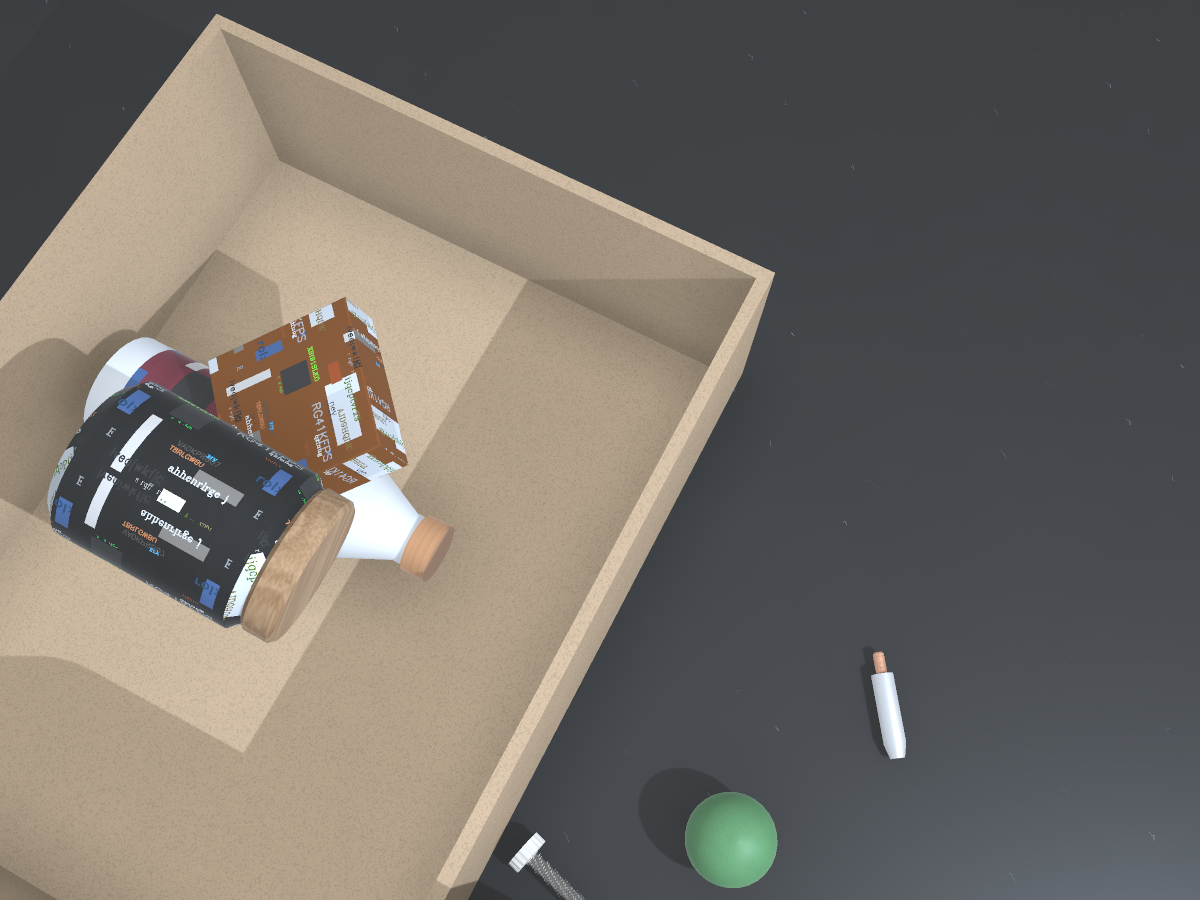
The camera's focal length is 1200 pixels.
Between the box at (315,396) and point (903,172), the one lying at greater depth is point (903,172).
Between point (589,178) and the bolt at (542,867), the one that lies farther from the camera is point (589,178).
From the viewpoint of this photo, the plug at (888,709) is 58.8 cm away.
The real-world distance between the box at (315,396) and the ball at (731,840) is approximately 27.5 cm.
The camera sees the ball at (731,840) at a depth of 53.7 cm.
